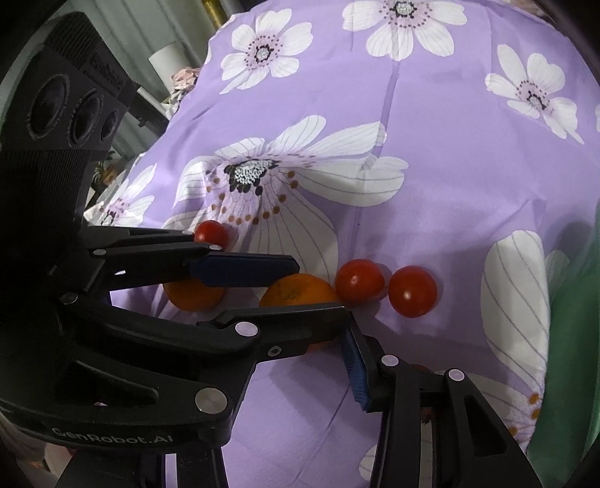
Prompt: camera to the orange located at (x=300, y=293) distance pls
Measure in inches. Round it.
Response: 4

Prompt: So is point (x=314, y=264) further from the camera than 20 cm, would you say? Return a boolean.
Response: false

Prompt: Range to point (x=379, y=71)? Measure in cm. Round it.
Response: 27

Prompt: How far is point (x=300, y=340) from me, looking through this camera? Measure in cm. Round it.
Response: 7

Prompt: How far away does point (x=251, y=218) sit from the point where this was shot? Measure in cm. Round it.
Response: 18

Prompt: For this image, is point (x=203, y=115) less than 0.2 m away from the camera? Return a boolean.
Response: false

